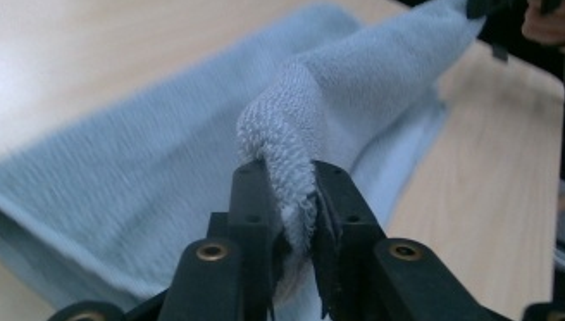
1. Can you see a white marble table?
No
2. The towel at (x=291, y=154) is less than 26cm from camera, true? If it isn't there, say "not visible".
Yes
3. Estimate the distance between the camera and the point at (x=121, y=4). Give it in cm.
34.9
